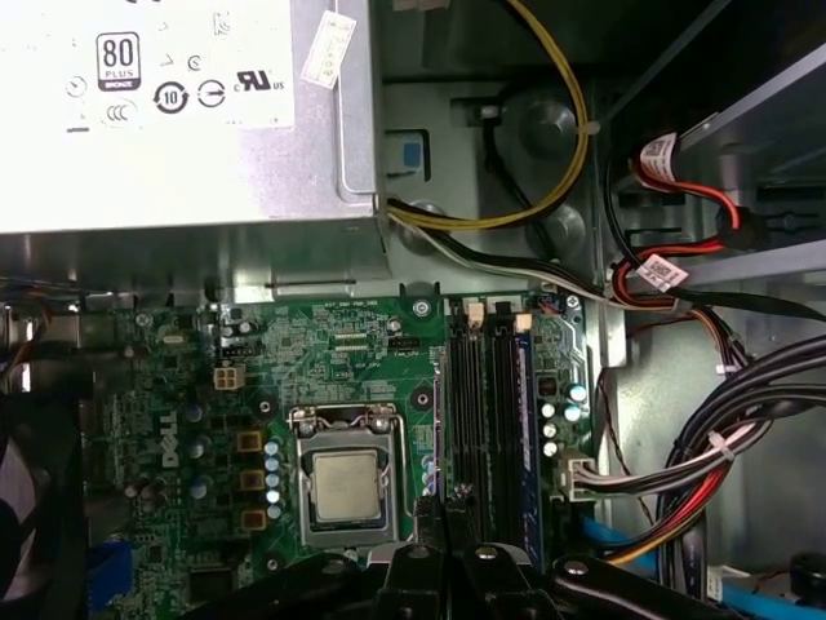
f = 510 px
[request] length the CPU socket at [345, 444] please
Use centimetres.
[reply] Around 6.5 centimetres long.
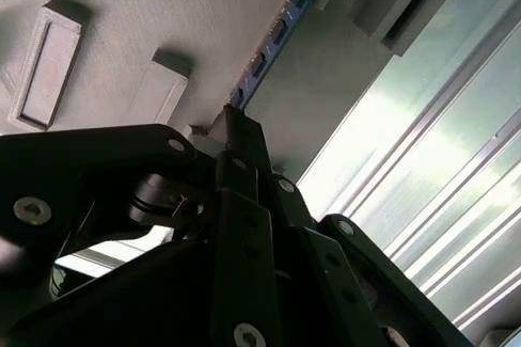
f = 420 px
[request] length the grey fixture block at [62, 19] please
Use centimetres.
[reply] Around 5.9 centimetres long.
